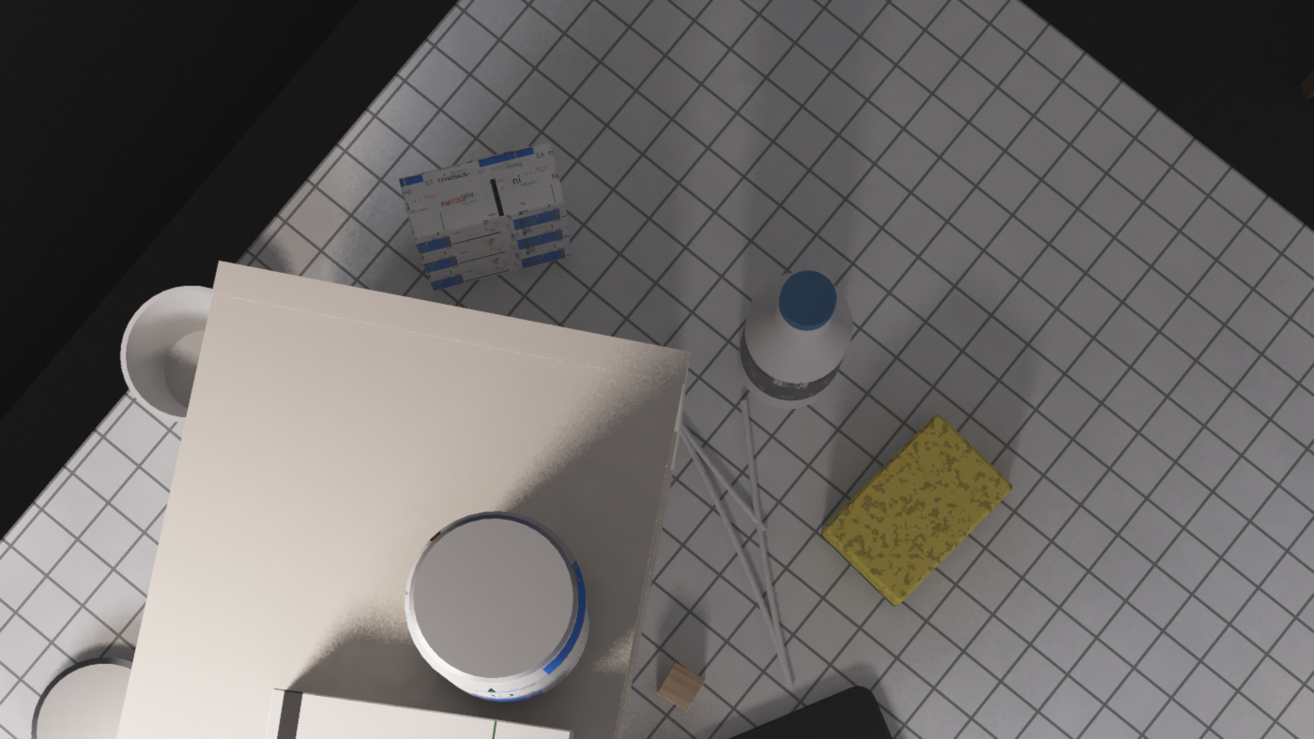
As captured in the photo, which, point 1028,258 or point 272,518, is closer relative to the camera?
point 272,518

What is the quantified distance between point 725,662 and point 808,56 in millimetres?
373

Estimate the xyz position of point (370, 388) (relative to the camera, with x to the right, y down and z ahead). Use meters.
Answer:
(-0.137, 0.009, 1.520)

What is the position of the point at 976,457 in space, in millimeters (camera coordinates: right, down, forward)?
(188, 52, 1879)

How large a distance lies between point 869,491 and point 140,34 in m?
0.72

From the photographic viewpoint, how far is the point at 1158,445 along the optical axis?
6.289 ft

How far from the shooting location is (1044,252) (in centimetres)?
193.3

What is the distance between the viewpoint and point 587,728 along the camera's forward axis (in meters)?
1.50

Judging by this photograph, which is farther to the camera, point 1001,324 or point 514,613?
point 1001,324

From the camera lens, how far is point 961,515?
73.78 inches

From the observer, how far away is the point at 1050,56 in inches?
76.76

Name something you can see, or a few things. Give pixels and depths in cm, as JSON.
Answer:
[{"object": "cube", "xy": [680, 686], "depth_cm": 187.4}, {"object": "sponge", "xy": [916, 510], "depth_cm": 187.4}]

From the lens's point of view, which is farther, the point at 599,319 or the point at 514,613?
the point at 599,319

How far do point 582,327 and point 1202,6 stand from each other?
3.382ft

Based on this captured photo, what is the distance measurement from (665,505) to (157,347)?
31.6cm

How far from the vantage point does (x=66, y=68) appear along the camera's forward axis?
7.231 feet

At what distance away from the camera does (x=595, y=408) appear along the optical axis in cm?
152.0

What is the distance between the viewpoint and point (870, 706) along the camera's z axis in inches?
74.24
